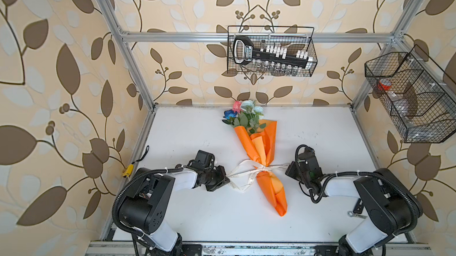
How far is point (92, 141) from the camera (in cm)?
79.0
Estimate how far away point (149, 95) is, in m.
1.22
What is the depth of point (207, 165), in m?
0.80
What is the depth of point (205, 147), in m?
1.06
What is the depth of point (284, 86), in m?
1.17
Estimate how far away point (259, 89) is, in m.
1.19
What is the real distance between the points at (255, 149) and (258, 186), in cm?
16.3
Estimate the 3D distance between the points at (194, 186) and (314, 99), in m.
0.87
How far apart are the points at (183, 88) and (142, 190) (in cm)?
76.4
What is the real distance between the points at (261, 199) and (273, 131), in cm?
31.8
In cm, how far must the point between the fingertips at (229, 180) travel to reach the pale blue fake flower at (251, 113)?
39.8
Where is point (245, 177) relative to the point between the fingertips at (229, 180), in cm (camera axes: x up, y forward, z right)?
1.7, -0.5, 7.1
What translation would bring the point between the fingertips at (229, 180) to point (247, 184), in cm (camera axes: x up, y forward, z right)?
-1.6, -0.8, 8.1
